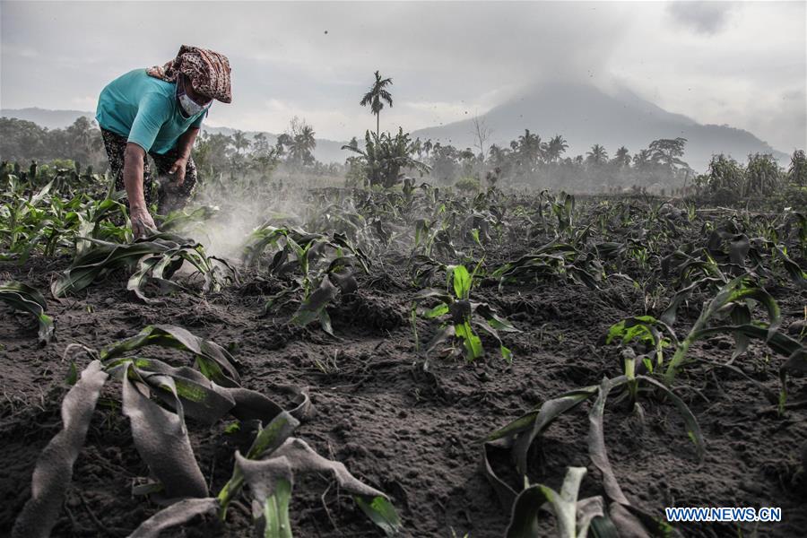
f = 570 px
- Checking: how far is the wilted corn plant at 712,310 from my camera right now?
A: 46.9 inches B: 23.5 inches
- A
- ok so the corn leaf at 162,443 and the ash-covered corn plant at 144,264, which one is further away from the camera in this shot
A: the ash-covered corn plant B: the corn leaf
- A
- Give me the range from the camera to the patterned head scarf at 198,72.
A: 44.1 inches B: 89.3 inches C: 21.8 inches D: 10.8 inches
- B
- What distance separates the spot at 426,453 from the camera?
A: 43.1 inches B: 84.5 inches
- A
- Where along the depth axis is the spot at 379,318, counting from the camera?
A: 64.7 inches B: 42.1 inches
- A
